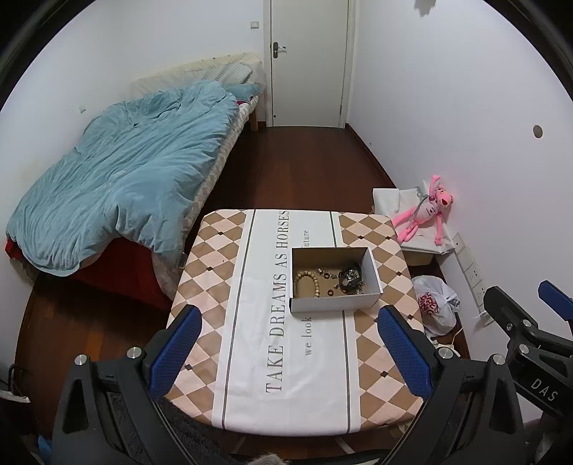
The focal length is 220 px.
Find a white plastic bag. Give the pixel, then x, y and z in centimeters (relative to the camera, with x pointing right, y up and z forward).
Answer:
(435,304), at (58.4, -24.3, 70.5)

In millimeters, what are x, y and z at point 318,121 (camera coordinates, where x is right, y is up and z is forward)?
(359, 1442, 2306)

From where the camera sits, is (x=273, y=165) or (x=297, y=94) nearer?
(x=273, y=165)

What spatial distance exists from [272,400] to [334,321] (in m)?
0.20

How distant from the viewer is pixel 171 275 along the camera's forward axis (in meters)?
0.58

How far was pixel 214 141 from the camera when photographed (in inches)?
32.89

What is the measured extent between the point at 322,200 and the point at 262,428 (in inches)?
51.42

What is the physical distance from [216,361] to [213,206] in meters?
1.15

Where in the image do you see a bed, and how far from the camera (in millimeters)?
[118,199], 443 millimeters

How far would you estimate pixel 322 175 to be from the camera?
5.287 ft

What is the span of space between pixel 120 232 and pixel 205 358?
1.280ft

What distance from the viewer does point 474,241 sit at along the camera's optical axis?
2.245 feet

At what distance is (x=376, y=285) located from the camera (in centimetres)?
41.9

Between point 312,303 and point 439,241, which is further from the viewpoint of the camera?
point 439,241

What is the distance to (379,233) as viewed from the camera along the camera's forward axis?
597mm

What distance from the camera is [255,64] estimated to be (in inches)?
64.02

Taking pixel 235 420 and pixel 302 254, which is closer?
pixel 235 420

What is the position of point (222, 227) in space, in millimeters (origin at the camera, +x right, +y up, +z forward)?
(-187, 45, 608)

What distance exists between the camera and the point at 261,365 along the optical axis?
36.9cm

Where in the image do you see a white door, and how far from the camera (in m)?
[307, 60], 1.705 m
